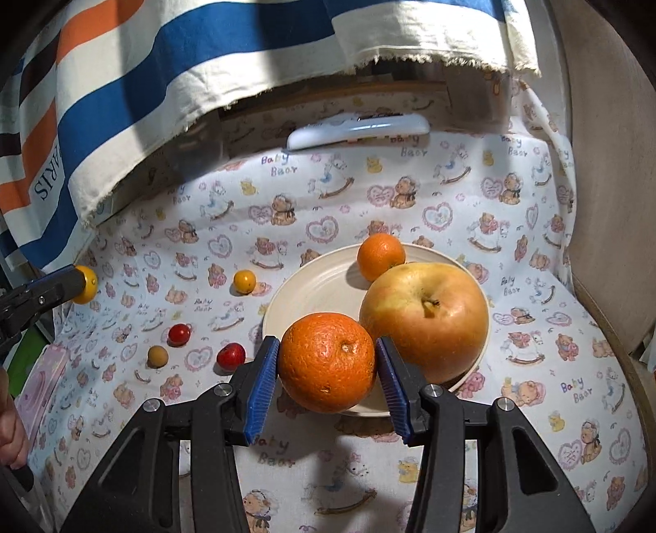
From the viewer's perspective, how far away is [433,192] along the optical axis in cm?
24.5

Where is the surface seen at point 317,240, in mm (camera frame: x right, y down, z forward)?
(-11, -41, 285)

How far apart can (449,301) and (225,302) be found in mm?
255

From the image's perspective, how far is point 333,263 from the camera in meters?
0.282

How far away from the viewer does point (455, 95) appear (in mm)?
208

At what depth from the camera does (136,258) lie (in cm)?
31.4

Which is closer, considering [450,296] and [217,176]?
[450,296]

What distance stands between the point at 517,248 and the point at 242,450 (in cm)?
33.8

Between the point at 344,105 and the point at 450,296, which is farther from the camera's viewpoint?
the point at 344,105

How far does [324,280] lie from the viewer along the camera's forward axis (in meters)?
0.274

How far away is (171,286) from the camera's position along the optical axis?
1.074ft

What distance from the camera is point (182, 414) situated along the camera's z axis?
66 mm

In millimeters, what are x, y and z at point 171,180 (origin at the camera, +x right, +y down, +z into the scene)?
(-205, -126, 268)

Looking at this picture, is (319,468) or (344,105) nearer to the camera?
(319,468)

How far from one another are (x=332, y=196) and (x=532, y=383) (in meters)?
0.262

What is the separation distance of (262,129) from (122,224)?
0.822 feet

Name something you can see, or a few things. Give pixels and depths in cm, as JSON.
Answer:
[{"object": "plate", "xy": [311, 287], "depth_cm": 26.5}, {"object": "large orange", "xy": [326, 362], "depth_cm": 10.0}]

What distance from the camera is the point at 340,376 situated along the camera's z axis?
98mm
